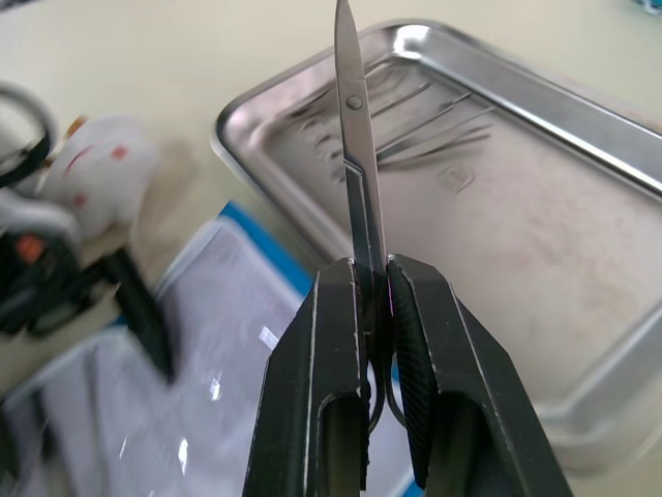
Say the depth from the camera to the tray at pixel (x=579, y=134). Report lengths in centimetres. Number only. 25.6
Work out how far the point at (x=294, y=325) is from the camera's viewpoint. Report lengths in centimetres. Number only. 7.0
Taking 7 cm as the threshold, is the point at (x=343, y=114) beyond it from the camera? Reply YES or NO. YES
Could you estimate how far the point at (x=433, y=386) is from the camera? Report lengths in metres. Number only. 0.059
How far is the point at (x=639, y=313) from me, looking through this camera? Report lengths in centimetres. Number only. 20.1
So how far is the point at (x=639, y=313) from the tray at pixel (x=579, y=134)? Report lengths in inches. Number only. 4.7
